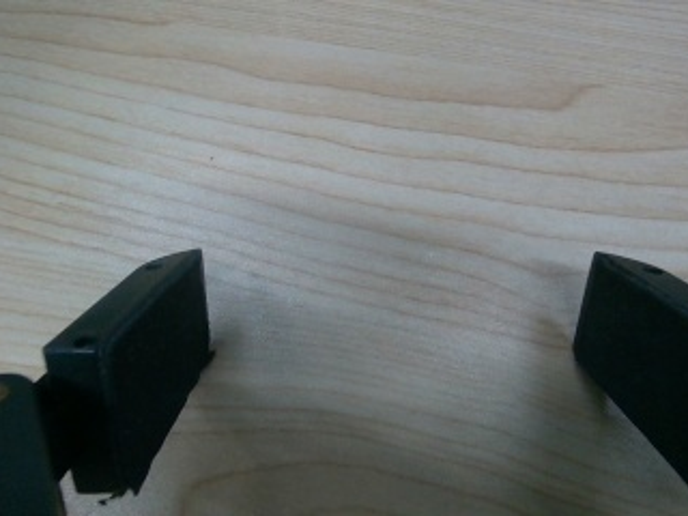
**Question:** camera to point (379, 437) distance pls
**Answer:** 9.2 cm

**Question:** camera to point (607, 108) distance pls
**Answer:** 13.2 cm

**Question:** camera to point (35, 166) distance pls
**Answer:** 12.5 cm

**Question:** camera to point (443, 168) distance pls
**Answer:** 12.3 cm

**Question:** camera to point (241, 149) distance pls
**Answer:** 12.7 cm

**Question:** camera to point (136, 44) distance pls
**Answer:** 14.7 cm

